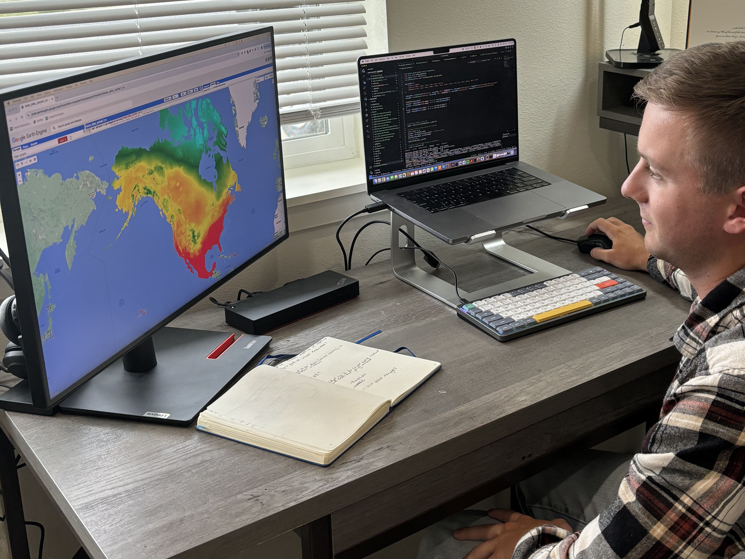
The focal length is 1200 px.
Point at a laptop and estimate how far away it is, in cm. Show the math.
Position in the image: (456, 143)
Opposite edges: (372, 57), (530, 221)
Apparent size = √((530 - 372)² + (221 - 57)²) = 228 px
Real size ≈ 36.8 cm
Distance from the camera = focal length · real size / apparent size = 1200 · 36.8 / 228 = 193.7 cm
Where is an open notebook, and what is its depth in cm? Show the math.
Position in the image: (316, 400)
Opposite edges: (196, 427), (441, 366)
Apparent size = √((441 - 196)² + (427 - 366)²) = 252 px
Real size ≈ 32.0 cm
Distance from the camera = focal length · real size / apparent size = 1200 · 32.0 / 252 = 152.4 cm
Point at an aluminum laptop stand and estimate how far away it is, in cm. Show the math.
Position in the image: (446, 288)
Opposite edges: (393, 261), (567, 273)
Apparent size = √((567 - 393)² + (273 - 261)²) = 174 px
Real size ≈ 27.9 cm
Distance from the camera = focal length · real size / apparent size = 1200 · 27.9 / 174 = 192.4 cm
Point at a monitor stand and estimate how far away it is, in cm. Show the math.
Position in the image: (166, 376)
Opposite edges: (0, 397), (270, 340)
Apparent size = √((270 - 0)² + (397 - 340)²) = 276 px
Real size ≈ 36.4 cm
Distance from the camera = focal length · real size / apparent size = 1200 · 36.4 / 276 = 158.3 cm
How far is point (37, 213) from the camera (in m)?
1.359
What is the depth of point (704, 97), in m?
1.365
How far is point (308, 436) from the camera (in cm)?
145.5
